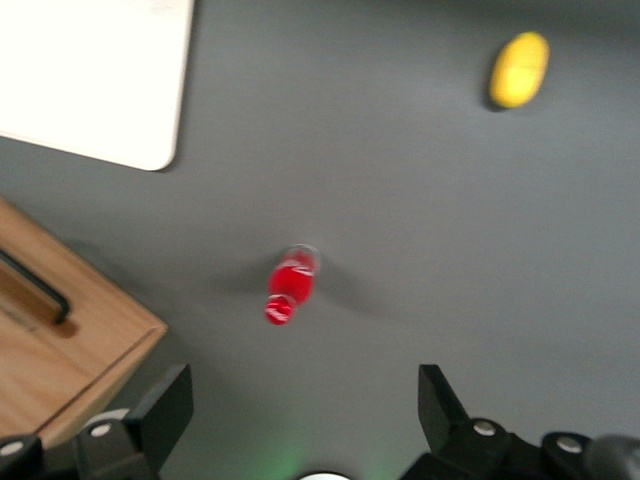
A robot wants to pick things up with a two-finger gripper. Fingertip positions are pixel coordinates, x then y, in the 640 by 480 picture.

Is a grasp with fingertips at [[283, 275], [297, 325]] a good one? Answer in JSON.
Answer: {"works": true}

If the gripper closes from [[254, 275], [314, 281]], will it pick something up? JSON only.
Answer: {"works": false, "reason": "misses"}

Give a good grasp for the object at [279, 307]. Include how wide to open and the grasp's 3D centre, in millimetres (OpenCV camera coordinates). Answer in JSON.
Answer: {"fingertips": [[253, 299], [312, 305]], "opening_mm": 65, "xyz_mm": [-46, 68, 424]}

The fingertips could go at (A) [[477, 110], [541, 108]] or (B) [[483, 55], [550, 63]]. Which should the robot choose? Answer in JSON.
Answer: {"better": "B", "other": "slips"}

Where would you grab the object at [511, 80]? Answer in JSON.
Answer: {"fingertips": [[479, 81], [550, 56]]}

